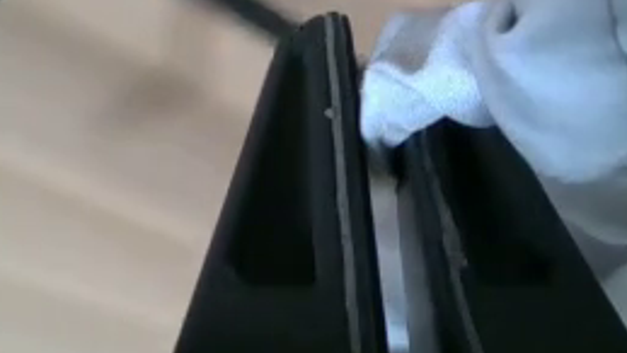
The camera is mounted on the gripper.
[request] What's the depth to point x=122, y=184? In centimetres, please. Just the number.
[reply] 81.2
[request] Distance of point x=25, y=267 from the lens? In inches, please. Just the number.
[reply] 35.2
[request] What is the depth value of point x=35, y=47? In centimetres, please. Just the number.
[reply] 66.9
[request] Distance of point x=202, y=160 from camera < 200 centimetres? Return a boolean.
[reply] true
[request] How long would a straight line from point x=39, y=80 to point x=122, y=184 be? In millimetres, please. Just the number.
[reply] 155
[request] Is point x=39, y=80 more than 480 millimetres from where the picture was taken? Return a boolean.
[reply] true
